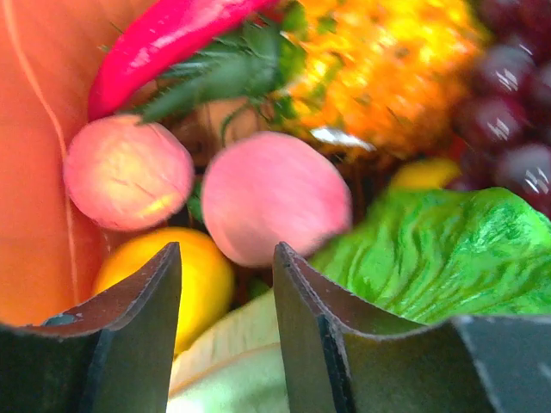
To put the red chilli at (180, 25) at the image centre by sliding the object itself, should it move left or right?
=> right
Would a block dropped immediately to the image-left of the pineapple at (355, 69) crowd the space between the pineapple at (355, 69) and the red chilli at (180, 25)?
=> yes
